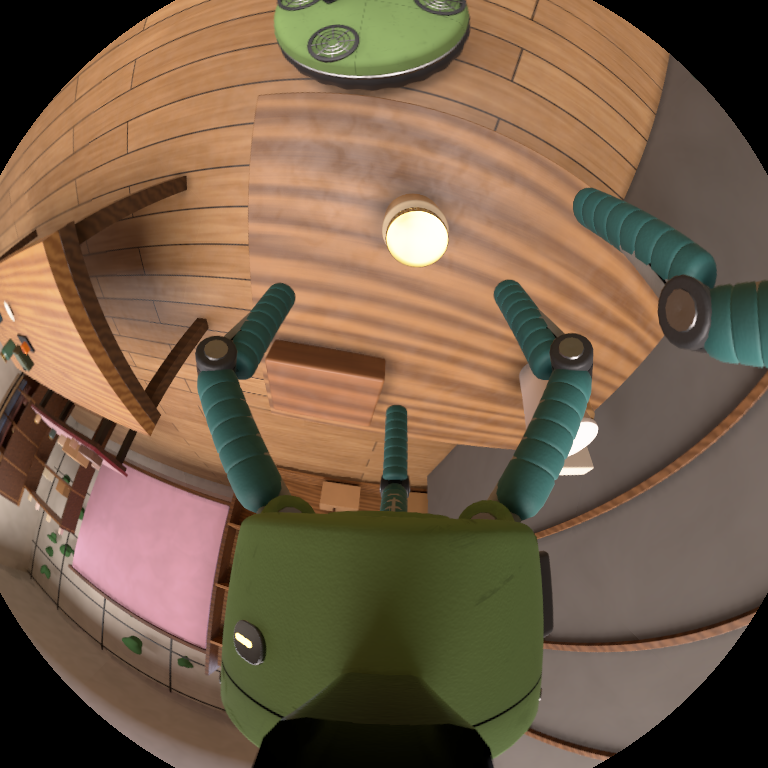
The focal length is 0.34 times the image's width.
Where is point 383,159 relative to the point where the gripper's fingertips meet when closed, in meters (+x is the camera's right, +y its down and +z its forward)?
(-0.006, -0.255, 0.115)

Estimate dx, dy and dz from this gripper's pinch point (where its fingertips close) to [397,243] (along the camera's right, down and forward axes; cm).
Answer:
(0.8, -12.1, 11.4)

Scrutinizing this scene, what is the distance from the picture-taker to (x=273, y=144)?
218mm

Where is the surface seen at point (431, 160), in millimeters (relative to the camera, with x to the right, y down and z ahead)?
(59, -276, 240)

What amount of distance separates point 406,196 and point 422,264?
0.317 ft

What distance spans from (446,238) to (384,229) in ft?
0.231

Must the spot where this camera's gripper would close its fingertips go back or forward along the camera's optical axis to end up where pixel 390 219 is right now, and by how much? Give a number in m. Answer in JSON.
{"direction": "forward", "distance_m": 0.116}

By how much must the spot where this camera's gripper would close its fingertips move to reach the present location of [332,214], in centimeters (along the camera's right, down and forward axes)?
(-7.5, -20.8, 17.4)

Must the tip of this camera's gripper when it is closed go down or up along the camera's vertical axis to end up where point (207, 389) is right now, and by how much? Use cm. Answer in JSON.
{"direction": "down", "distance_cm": 2.4}

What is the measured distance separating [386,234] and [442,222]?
0.189 ft

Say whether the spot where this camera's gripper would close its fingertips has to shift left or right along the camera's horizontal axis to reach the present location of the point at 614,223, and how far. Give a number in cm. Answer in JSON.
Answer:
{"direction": "right", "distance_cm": 5.0}

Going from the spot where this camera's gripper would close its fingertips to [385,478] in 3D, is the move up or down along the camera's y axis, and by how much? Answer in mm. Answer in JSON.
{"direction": "down", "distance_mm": 74}

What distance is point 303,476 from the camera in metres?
2.646

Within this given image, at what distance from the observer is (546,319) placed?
0.076 metres

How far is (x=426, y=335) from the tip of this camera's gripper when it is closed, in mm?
340

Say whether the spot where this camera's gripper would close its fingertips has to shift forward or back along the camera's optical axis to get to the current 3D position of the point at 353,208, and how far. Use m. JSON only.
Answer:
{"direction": "forward", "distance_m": 0.167}

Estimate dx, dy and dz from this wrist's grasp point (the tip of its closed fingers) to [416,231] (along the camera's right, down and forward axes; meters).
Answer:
(0.027, -0.130, 0.103)

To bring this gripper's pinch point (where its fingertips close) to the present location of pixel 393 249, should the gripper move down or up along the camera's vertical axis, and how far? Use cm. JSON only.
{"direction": "up", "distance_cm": 11.7}

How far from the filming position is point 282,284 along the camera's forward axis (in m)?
0.103

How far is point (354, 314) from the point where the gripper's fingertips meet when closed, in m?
0.320
